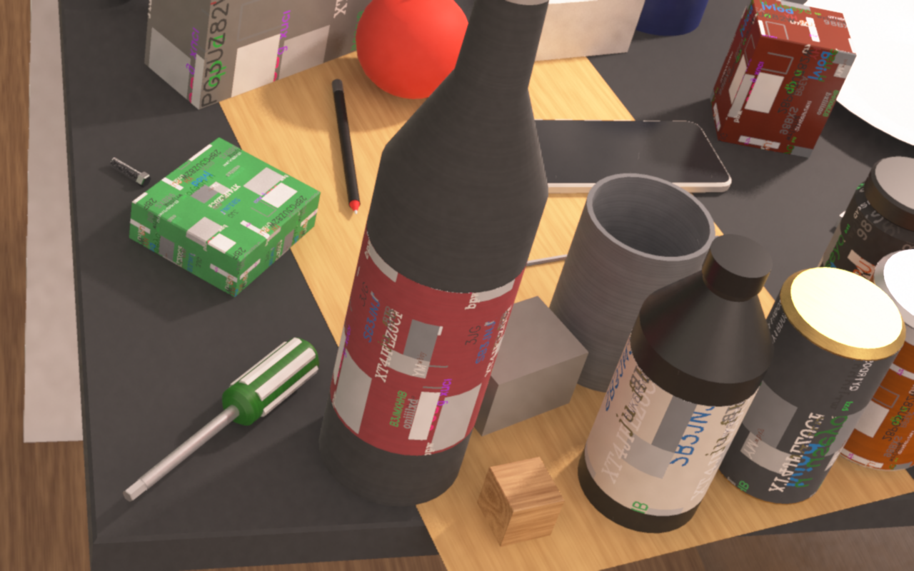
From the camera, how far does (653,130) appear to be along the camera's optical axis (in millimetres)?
1021

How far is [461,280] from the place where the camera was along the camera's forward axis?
2.083ft

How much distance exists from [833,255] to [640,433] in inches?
9.63

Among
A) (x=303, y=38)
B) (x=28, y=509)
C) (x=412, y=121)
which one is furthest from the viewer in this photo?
(x=28, y=509)

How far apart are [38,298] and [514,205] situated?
1.15m

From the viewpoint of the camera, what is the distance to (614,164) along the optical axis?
981 mm

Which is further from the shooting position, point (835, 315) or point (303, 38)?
point (303, 38)

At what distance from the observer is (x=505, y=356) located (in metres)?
0.78

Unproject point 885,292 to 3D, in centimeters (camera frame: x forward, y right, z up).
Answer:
(77.4, 22.7, -0.4)

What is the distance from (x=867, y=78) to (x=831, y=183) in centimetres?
15.3

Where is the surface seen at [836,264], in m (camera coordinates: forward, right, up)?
(0.894, 0.233, 0.013)

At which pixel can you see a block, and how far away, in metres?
[520,501], 0.719 metres

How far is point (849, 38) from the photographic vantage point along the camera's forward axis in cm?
100.6

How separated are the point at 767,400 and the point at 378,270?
22.9 cm

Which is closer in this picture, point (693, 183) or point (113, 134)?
point (113, 134)

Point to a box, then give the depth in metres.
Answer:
(224, 215), 0.829 metres

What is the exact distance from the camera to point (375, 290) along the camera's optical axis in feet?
2.16

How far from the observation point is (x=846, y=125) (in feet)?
3.59

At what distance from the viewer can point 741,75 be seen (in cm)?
101.3
